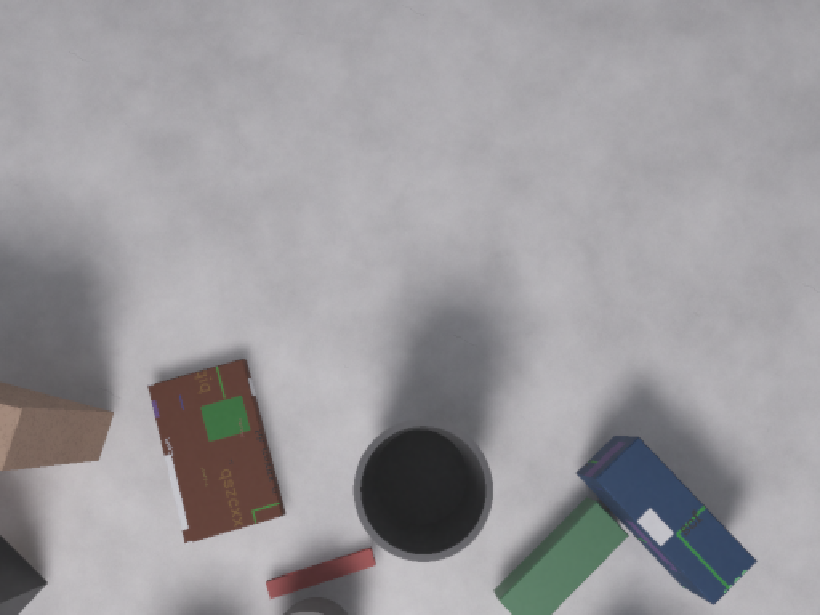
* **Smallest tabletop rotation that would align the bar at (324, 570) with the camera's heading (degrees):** 73
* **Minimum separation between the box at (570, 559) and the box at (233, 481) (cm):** 13.6
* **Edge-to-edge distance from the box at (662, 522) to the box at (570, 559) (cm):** 0.5
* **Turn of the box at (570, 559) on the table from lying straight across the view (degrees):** 44
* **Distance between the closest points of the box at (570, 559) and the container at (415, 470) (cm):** 4.7
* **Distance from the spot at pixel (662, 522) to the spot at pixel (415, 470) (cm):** 14.9
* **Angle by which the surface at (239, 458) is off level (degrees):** 0
